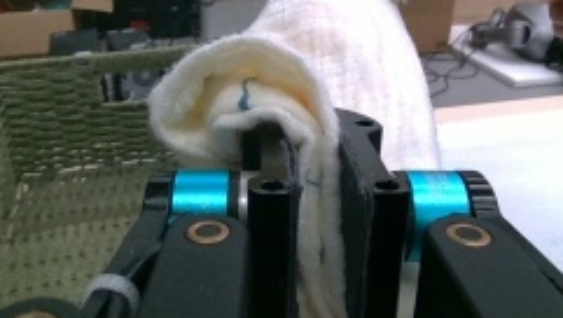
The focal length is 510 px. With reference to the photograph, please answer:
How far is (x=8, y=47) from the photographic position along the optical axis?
7.554ft

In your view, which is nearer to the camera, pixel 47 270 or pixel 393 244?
pixel 393 244

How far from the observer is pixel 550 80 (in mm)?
2379

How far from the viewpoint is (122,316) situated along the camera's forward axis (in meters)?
0.062

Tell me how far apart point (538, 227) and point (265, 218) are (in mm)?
422

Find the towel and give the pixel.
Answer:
(323,83)

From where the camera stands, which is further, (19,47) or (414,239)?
(19,47)

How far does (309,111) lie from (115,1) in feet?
9.404

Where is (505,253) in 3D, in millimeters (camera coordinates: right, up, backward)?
(29, -12, -68)

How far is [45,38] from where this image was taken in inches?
91.86

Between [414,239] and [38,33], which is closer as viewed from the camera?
[414,239]

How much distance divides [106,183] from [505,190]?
372 mm

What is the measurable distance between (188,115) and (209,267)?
0.172ft

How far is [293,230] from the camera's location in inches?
3.20

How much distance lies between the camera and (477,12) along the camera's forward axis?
303.5cm

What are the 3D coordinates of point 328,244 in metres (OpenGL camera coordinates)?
(0.008, -0.015, -0.093)

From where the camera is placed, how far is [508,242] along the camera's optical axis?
2.76 inches

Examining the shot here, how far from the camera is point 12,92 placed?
418 millimetres
